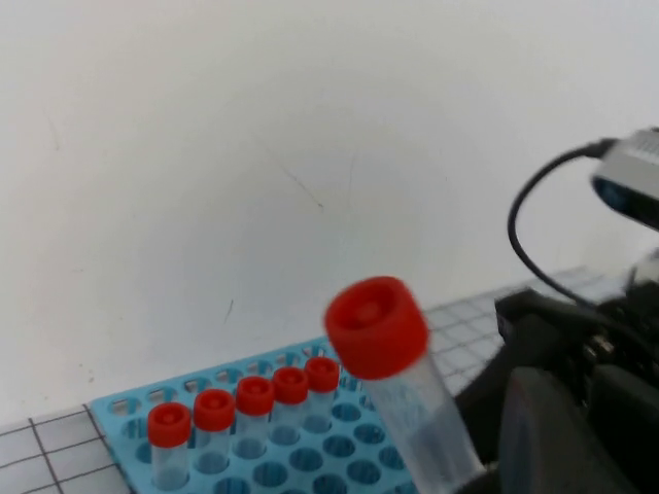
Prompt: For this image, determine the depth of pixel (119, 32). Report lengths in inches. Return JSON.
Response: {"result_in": 20}

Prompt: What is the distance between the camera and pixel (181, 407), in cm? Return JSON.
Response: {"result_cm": 45}

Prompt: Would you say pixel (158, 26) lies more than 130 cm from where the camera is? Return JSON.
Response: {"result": false}

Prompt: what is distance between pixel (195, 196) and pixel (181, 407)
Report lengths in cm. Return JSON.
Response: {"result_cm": 22}

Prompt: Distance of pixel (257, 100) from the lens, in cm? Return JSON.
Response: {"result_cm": 59}

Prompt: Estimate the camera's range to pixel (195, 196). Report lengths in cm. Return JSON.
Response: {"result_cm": 59}

